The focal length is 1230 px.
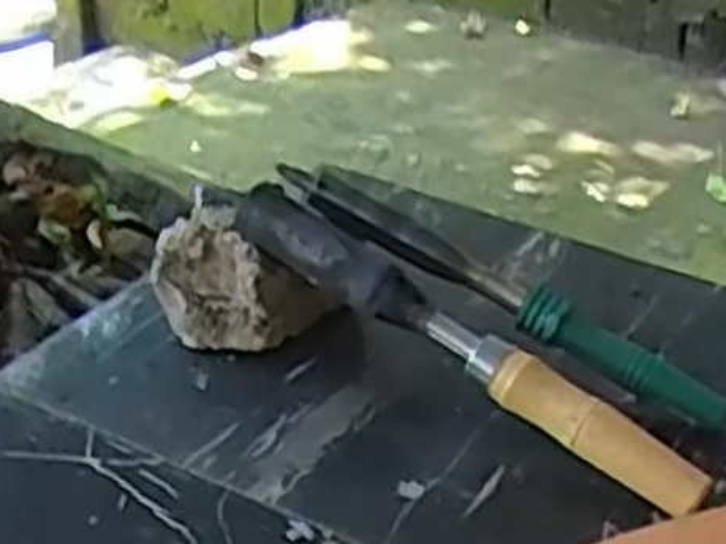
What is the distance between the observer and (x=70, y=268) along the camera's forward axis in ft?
5.368

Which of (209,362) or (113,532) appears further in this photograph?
(209,362)

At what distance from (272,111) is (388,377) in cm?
216.5

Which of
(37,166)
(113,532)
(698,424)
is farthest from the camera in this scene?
(37,166)

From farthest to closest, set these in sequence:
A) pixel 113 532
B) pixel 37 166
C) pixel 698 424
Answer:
pixel 37 166, pixel 698 424, pixel 113 532

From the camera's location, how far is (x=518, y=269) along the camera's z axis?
0.826 metres

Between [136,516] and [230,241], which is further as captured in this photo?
[230,241]

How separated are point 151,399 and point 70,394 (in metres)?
0.044

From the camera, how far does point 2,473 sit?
2.088 feet

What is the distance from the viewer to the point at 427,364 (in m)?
0.702

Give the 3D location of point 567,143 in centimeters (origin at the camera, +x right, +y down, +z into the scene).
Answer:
(45.1, -28.5, 271.7)

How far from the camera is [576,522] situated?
0.619 meters

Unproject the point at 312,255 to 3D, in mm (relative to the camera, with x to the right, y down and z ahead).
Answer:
(-27, -9, 674)

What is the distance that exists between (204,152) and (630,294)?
200.2 centimetres

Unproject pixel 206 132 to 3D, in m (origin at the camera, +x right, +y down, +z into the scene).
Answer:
(-0.341, -0.305, 2.768)

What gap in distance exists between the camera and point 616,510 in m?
0.617

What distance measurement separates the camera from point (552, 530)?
612 millimetres

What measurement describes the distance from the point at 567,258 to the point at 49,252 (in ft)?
3.323

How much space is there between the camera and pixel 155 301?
74.6 cm

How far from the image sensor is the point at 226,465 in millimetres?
646

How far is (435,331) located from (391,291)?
0.032 m

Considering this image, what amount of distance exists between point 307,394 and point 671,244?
1921mm
